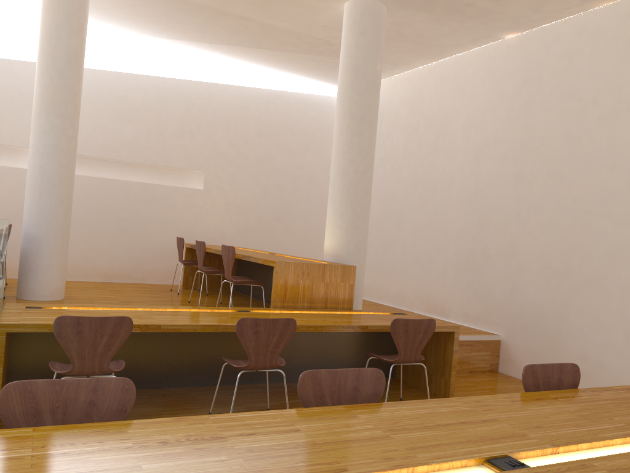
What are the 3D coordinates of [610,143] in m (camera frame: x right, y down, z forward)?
(2.51, -0.79, 4.64)

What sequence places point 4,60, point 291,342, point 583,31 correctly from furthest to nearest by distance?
point 4,60 → point 583,31 → point 291,342

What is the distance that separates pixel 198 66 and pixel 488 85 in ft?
13.5

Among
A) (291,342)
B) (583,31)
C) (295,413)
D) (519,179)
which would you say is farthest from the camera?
(519,179)

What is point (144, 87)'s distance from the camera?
24.4ft

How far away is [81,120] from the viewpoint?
7.10 meters

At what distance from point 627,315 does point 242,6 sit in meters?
4.73

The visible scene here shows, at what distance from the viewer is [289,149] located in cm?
842

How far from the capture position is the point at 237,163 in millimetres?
8059

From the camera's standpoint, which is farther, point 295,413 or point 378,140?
point 378,140

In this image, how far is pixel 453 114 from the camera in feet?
21.3

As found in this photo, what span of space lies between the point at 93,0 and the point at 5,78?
1.63 meters

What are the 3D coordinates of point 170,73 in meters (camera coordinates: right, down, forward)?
(-2.04, -2.30, 7.70)

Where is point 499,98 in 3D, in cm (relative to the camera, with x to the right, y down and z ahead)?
(197, -148, 584)

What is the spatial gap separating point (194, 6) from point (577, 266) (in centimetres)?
472

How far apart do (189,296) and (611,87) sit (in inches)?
192

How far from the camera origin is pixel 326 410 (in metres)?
1.89

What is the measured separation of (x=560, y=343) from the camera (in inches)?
194

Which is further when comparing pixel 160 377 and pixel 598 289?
pixel 598 289

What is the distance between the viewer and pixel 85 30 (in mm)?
5466

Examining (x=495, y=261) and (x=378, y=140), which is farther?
(x=378, y=140)

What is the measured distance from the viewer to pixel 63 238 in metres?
5.38

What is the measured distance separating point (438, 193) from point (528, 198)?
4.54 ft
